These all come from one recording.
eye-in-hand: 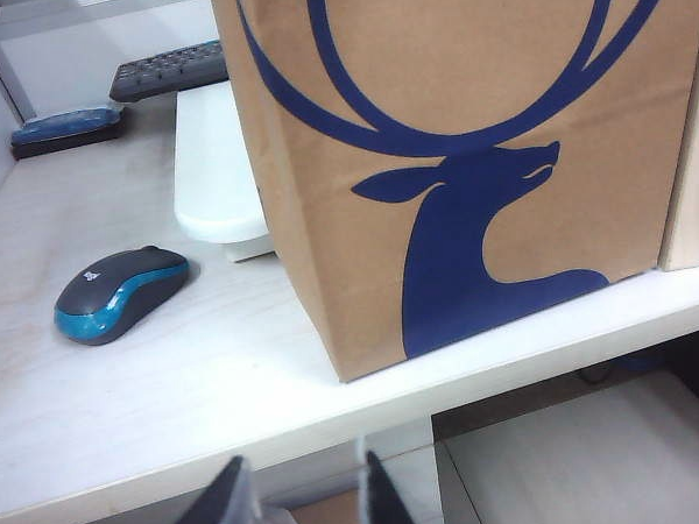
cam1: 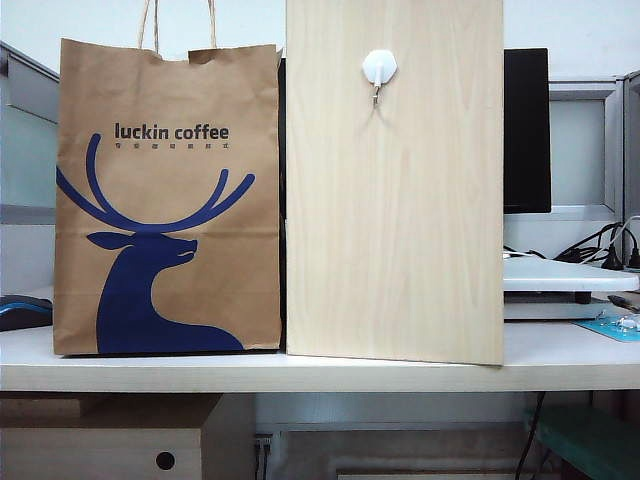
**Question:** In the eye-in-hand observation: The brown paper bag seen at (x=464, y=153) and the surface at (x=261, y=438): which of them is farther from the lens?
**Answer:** The surface at (x=261, y=438).

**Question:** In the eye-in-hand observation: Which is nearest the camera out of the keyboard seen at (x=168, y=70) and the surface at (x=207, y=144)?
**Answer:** The surface at (x=207, y=144).

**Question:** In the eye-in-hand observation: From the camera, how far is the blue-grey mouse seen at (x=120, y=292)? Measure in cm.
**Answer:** 34.8 centimetres.

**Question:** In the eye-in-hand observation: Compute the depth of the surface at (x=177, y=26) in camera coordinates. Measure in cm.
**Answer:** 71.4 centimetres.

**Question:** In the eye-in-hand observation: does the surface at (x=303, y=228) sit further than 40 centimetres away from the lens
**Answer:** No.

